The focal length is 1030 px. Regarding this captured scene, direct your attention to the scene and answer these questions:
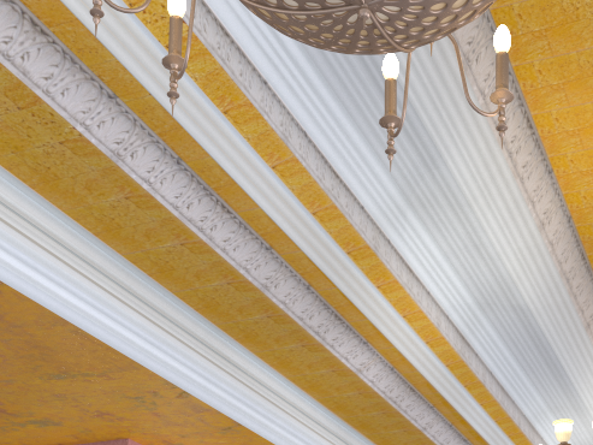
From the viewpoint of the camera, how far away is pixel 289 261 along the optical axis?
5462mm

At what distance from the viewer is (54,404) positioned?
552 cm

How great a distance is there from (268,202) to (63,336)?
1125 millimetres

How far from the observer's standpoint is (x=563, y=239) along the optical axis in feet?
23.5

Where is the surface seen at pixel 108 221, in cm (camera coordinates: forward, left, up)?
(497, 83, -1)

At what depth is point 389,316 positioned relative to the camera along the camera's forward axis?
6.33 m

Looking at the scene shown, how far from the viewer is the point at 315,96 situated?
5.11 m

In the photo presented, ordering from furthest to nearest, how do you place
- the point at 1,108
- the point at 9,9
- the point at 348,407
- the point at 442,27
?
1. the point at 348,407
2. the point at 1,108
3. the point at 9,9
4. the point at 442,27

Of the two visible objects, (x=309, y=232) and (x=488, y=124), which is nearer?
(x=309, y=232)

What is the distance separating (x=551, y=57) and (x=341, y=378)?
86.6 inches

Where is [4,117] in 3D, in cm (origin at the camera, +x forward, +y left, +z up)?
(430, 108, 35)

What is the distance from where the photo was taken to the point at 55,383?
5.22m

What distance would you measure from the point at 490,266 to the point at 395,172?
126 centimetres

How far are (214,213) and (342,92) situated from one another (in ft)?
2.64

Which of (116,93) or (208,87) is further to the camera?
(208,87)

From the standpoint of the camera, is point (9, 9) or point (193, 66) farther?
point (193, 66)

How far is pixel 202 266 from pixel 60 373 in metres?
0.86

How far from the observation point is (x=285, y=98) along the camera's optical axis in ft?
16.4

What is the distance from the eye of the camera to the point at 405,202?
596 cm

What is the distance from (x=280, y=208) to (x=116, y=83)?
116 cm

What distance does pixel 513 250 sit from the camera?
6658mm

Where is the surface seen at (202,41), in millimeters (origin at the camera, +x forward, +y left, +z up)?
(4398, 343, 633)

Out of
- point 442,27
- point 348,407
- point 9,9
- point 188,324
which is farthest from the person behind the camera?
point 348,407
